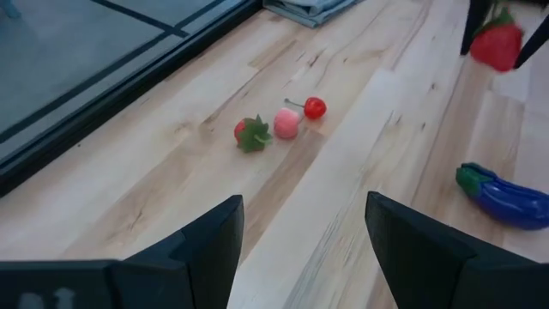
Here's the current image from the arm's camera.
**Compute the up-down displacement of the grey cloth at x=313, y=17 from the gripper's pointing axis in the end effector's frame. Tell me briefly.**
11.3 centimeters up in the wrist view.

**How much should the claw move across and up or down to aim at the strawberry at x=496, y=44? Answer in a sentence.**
Slide 14.8 centimeters right and 6.4 centimeters up.

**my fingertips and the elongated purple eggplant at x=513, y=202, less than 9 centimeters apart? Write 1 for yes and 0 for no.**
0

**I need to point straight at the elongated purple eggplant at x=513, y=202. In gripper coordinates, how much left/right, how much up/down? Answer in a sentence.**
Shift 18.4 centimeters right and 5.7 centimeters down.

